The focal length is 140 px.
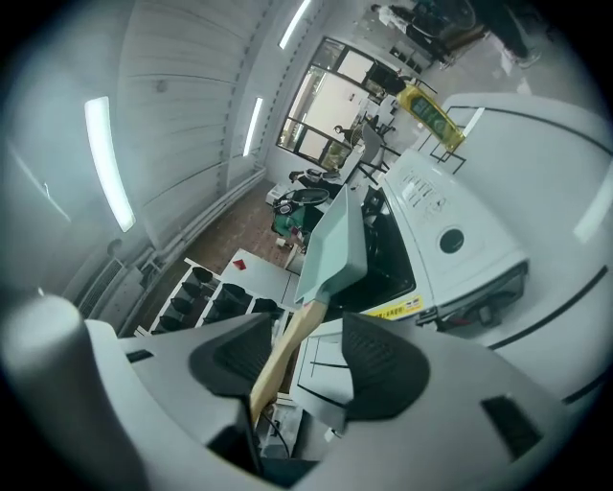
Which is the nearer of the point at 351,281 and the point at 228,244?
the point at 351,281

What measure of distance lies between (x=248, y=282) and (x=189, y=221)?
76.65 inches

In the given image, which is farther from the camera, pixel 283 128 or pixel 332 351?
pixel 283 128

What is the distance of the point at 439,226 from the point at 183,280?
199.4 centimetres

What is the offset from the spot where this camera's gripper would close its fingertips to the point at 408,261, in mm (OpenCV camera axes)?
(106, -36, 18)

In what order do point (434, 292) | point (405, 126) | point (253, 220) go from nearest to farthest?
point (434, 292) → point (405, 126) → point (253, 220)

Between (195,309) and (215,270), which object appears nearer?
(195,309)

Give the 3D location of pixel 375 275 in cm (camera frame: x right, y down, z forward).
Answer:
(8.2, 3.8, 16.3)

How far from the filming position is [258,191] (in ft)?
13.39

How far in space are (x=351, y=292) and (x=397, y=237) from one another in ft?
0.32

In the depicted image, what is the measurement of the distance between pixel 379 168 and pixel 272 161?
365.4 cm

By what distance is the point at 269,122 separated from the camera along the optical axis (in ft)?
10.78

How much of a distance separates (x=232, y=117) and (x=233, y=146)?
0.56 metres

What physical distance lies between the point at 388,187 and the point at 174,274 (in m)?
2.87

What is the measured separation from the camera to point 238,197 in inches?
135.78

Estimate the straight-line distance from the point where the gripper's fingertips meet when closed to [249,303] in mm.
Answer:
1854

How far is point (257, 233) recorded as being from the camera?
3.12 metres

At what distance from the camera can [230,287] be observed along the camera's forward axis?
1566mm

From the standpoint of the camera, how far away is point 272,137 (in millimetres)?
3588

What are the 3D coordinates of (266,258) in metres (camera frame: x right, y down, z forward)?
(-0.835, 0.290, 2.858)

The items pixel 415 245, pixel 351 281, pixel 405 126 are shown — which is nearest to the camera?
pixel 415 245

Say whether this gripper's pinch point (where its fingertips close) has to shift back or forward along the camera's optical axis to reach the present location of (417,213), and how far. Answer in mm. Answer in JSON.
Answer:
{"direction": "forward", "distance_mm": 22}

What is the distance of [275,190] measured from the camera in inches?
153.61

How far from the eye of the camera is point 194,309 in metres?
1.62

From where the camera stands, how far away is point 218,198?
3.11m

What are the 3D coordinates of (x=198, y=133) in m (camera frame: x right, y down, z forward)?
(-1.669, -1.690, 1.565)

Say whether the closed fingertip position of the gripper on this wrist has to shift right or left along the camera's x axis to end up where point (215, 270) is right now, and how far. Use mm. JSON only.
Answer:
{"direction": "left", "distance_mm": 1597}
